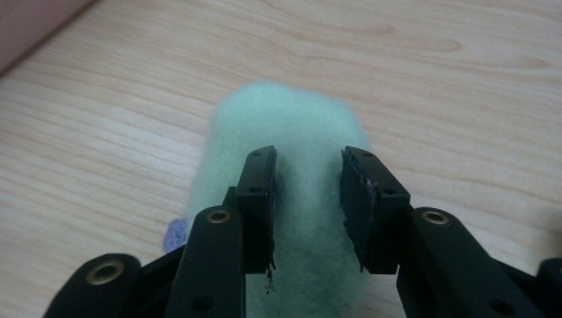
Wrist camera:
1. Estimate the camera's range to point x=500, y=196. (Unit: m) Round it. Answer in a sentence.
Relative to the camera, point x=500, y=196 sits at a depth of 0.13 m.
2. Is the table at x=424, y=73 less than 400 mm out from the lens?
Yes
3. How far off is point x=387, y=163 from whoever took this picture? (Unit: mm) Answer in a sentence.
In this image, the depth of point x=387, y=163 is roughly 134 mm.
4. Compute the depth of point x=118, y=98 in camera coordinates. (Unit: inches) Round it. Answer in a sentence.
The camera sees point x=118, y=98 at a depth of 6 in.
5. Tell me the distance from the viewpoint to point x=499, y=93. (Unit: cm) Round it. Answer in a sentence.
The camera sees point x=499, y=93 at a depth of 16 cm.
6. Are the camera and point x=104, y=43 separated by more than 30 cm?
No
